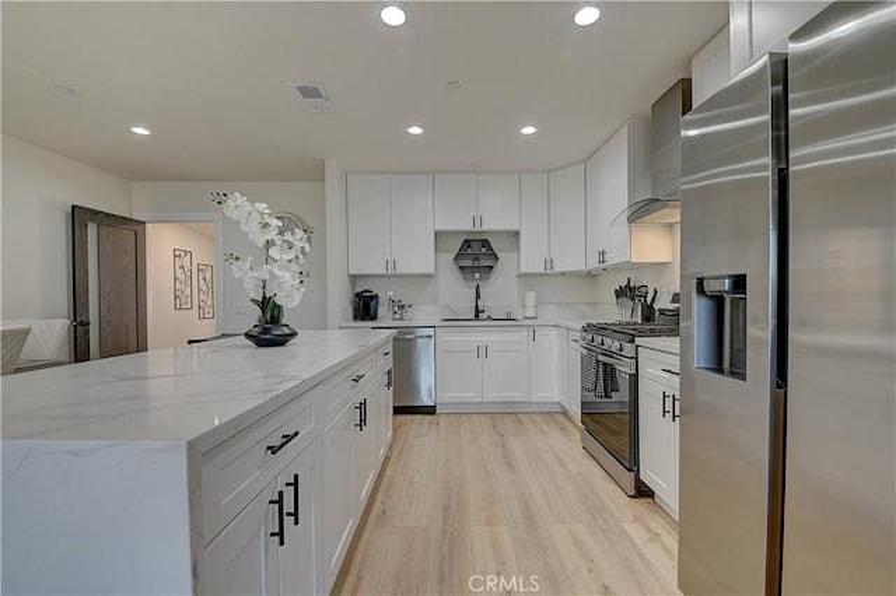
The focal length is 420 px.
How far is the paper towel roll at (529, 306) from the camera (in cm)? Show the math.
Edge pixels: (530, 290), (530, 319)
True size ~ 32.2 cm
Apparent size = 319 - 290 = 29 px
Depth = focal length * true size / apparent size = 420 * 32.2 / 29 = 466.3 cm
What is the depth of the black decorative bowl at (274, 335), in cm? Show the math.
Edge pixels: (243, 336), (297, 335)
True size ~ 25.5 cm
Apparent size = sqrt((297 - 243)**2 + (336 - 335)**2) = 54 px
Depth = focal length * true size / apparent size = 420 * 25.5 / 54 = 198.3 cm
